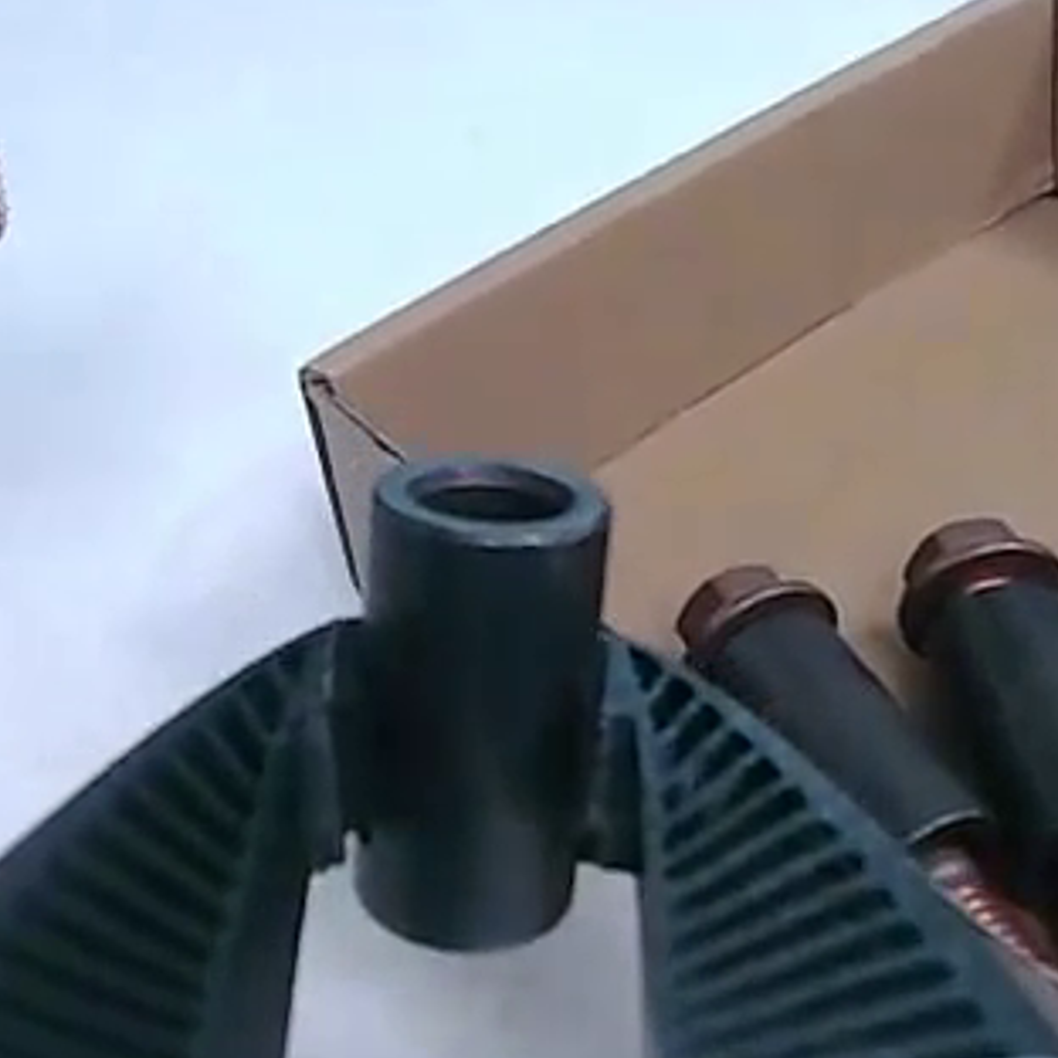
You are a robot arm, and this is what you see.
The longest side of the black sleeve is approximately 40 mm.
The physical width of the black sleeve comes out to 18 mm.
